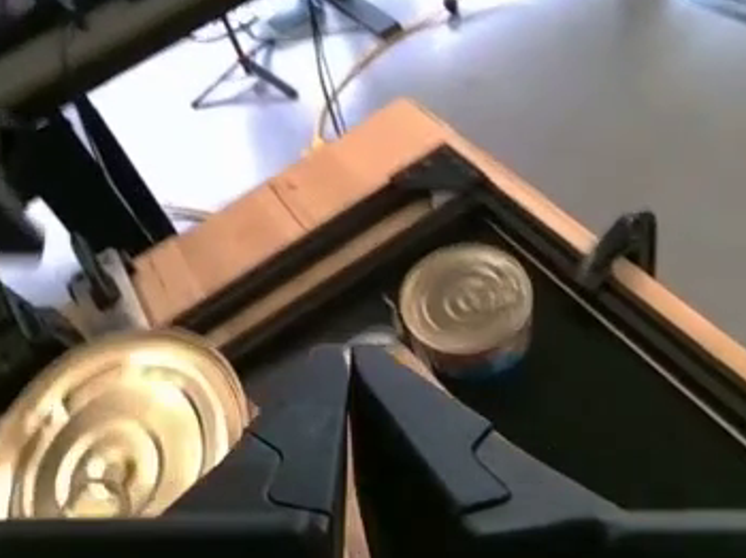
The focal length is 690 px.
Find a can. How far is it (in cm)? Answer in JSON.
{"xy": [467, 297], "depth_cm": 47.0}
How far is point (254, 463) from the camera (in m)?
0.067
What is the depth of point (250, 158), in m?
2.148
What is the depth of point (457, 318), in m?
0.463
